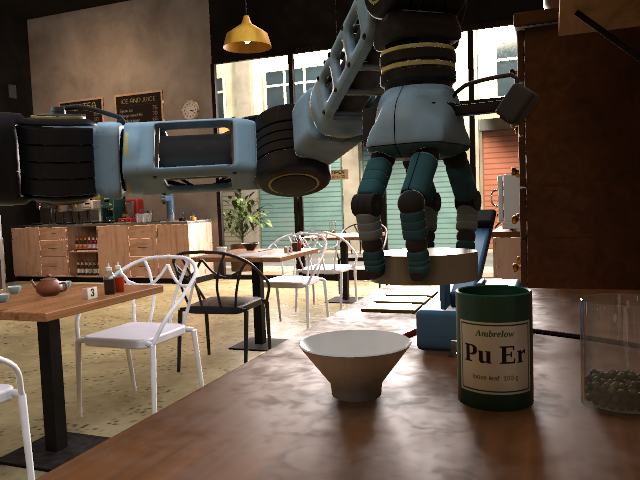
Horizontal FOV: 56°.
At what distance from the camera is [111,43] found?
9.695 metres

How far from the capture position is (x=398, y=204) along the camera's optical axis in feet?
1.410

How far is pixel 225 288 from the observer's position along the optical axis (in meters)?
8.237

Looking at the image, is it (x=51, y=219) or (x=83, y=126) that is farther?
(x=51, y=219)

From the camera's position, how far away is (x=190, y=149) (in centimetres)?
71.2

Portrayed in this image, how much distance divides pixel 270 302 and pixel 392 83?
6561 millimetres

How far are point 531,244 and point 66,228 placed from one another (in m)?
9.135

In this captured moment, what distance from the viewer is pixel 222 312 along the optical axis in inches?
159.51

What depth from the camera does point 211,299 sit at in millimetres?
4374

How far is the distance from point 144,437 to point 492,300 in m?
0.373

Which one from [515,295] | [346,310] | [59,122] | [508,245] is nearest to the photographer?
[515,295]

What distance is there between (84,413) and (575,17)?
125.55 inches

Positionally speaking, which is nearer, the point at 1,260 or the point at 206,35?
the point at 1,260

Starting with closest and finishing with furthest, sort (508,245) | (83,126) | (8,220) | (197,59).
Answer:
(83,126)
(508,245)
(197,59)
(8,220)

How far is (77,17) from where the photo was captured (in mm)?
9898

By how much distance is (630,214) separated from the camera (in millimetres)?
1488

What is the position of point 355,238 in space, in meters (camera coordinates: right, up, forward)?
(0.375, 0.016, 6.379)

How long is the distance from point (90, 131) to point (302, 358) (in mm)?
416

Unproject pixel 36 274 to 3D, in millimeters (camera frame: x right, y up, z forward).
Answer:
(-4584, -558, 9771)

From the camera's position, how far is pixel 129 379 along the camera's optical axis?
4.041 meters

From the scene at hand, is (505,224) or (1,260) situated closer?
(505,224)

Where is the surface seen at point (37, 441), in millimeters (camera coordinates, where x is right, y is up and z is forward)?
(-1390, -991, 2973)

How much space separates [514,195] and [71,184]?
3272 millimetres
